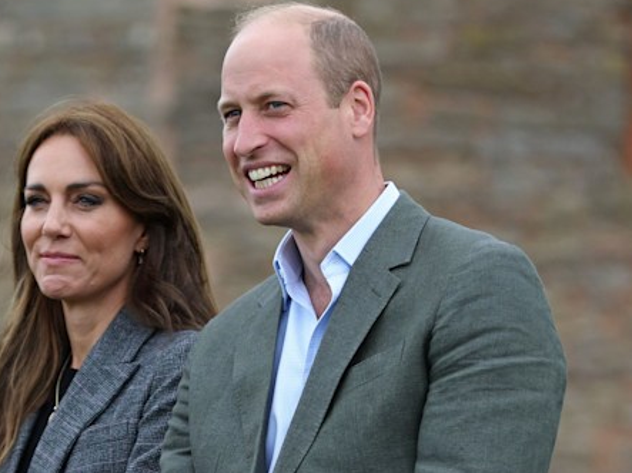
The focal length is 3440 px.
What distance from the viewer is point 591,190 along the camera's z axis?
13.3 m

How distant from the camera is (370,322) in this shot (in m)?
4.85

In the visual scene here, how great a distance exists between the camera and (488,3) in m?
13.2

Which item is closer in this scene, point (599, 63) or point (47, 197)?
point (47, 197)

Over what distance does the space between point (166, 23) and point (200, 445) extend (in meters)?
8.07

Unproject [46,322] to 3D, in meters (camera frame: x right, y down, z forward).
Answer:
(-0.50, 0.16, 6.43)

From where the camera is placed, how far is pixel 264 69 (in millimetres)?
4968

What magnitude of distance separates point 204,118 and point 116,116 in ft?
22.7

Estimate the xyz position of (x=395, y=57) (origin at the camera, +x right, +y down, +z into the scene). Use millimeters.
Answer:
(304, -682, 13097)

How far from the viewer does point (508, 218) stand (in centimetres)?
1308

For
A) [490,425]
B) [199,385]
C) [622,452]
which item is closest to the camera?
[490,425]

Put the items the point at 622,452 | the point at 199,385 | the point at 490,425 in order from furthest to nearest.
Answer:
the point at 622,452 > the point at 199,385 > the point at 490,425

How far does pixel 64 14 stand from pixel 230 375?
8.57 metres

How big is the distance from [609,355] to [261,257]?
1.38 metres

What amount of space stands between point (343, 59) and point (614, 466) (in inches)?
323

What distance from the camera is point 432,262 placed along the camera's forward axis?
4.87 meters

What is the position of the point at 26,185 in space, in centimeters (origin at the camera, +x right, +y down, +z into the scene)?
(-53, -9, 625)

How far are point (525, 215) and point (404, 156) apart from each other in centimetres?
52

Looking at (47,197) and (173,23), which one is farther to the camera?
(173,23)

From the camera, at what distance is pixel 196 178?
13192 millimetres

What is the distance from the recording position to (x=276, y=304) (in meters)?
5.30

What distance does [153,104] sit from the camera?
13190mm

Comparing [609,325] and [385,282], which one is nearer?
[385,282]
